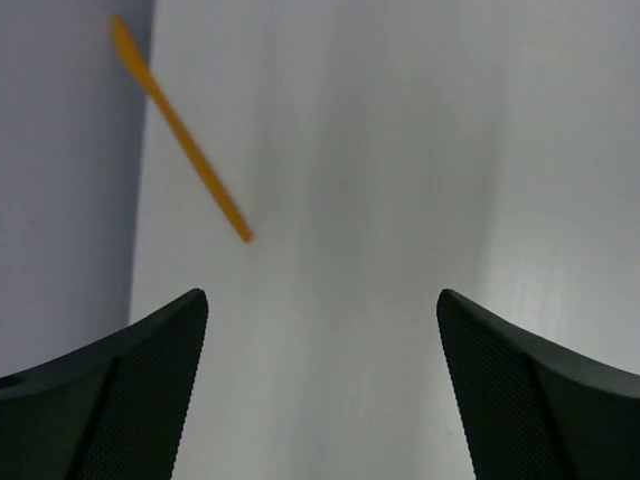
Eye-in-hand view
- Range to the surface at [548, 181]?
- Approximately 23.0 cm
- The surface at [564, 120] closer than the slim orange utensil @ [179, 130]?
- Yes
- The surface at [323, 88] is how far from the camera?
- Approximately 26.6 cm
